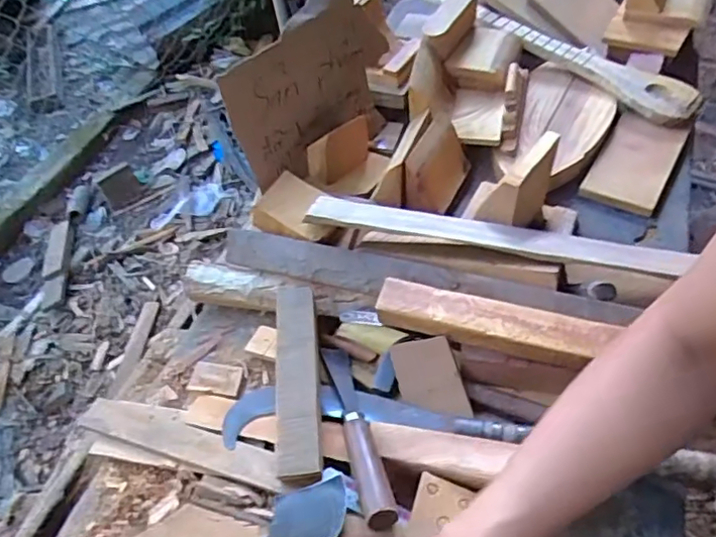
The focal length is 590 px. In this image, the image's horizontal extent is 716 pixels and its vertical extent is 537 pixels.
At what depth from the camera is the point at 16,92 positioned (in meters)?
2.28

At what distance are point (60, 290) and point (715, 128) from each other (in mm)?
2006

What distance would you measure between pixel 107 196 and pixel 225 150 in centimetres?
39.9

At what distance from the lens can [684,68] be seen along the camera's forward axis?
1.14 m

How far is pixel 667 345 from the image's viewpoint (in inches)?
14.04

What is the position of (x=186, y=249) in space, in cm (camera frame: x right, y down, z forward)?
(-49.9, -5.4, 172.0)

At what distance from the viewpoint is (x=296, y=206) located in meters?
0.87

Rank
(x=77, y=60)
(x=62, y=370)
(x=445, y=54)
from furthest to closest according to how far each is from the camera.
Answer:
(x=77, y=60), (x=62, y=370), (x=445, y=54)

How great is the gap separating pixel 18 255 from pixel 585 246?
1.61m

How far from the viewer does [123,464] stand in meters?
0.70

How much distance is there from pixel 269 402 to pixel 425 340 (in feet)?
0.68

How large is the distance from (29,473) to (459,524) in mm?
1205

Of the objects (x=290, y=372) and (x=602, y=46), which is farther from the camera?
(x=602, y=46)

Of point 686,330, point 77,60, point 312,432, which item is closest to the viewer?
point 686,330

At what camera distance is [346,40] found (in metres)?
0.99

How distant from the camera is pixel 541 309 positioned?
69.8 cm

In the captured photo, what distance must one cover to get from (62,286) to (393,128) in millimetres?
1018

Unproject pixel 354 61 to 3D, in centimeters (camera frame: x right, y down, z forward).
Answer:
(-0.5, -36.0, 102.7)

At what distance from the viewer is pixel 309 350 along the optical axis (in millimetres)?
727

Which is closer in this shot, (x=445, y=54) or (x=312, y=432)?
(x=312, y=432)

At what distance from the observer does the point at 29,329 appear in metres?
1.53

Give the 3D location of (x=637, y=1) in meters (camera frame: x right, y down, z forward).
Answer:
(0.559, -0.534, 1.182)
